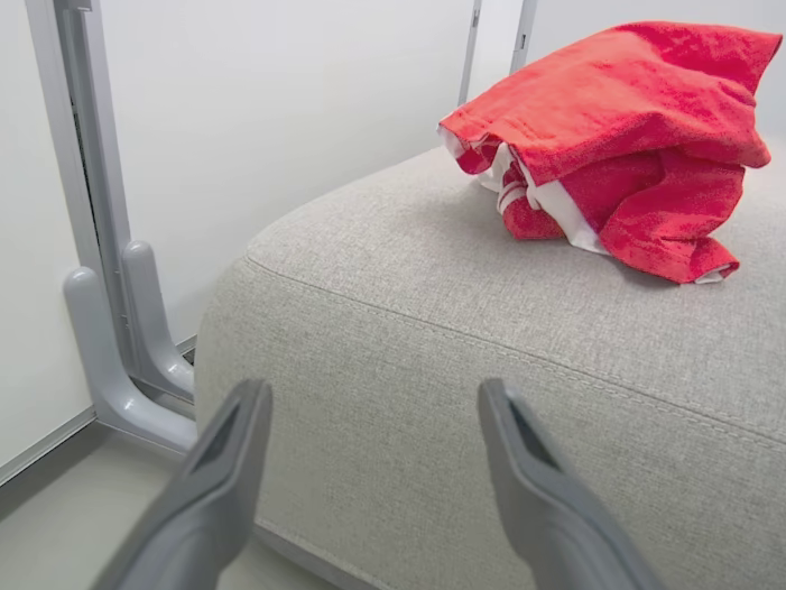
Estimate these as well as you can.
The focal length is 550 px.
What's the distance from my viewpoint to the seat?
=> It's 278mm away.
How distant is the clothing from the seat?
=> It's about 164mm.
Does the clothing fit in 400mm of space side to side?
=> yes
